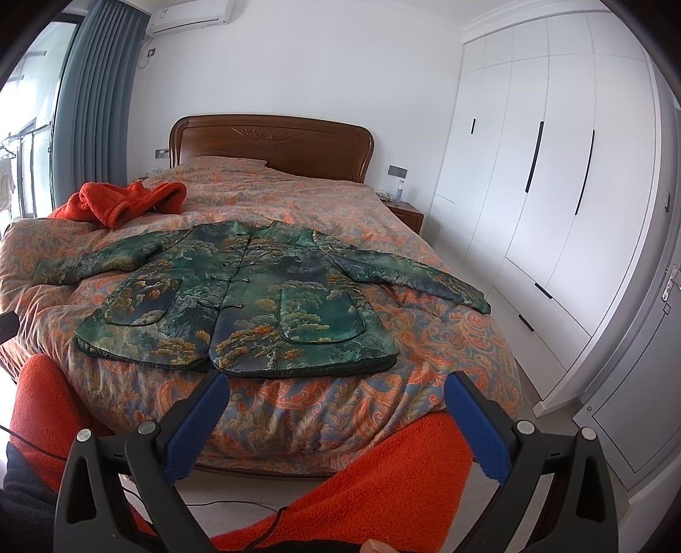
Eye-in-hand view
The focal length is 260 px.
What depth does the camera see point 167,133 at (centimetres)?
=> around 185.0 cm
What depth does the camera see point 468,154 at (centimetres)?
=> around 179.7 cm
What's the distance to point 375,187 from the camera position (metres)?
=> around 2.394 m
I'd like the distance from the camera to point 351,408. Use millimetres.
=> around 355 mm
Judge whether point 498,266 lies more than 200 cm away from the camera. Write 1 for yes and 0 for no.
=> 0
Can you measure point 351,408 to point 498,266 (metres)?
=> around 1.624 m
